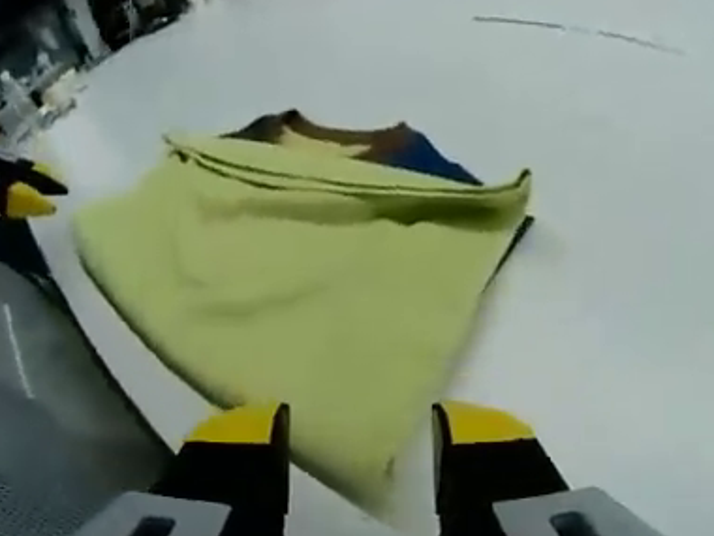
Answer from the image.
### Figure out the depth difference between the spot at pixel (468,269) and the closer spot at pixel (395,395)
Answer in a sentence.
Taking the spot at pixel (395,395) as the reference, the spot at pixel (468,269) is farther away by 1.2 inches.

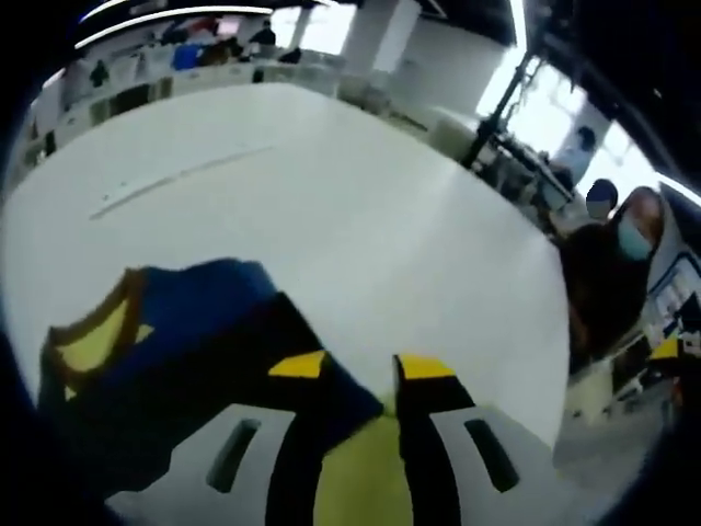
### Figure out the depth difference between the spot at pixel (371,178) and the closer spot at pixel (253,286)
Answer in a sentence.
Taking the spot at pixel (253,286) as the reference, the spot at pixel (371,178) is farther away by 7.4 inches.

